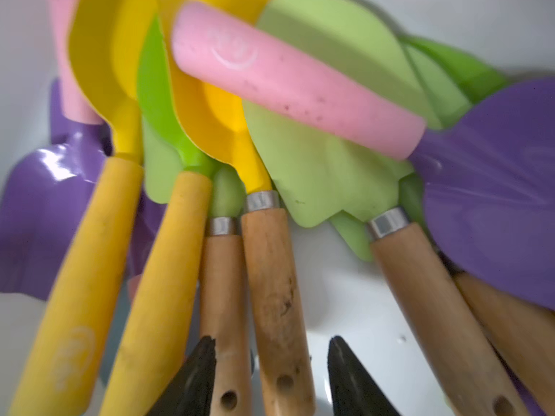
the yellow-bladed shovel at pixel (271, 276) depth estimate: 9.5 centimetres
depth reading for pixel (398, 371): 12.7 centimetres
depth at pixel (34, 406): 8.3 centimetres
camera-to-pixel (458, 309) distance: 8.3 centimetres
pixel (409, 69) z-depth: 8.8 centimetres
